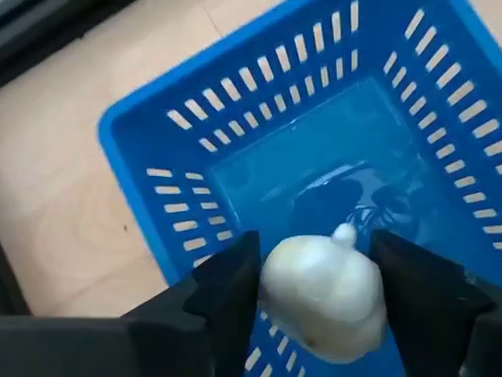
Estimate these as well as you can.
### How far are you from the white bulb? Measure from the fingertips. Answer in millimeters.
27 mm

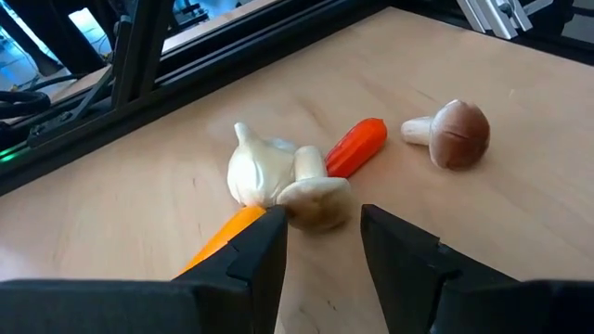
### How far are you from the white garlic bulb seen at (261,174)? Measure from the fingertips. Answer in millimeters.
34 mm

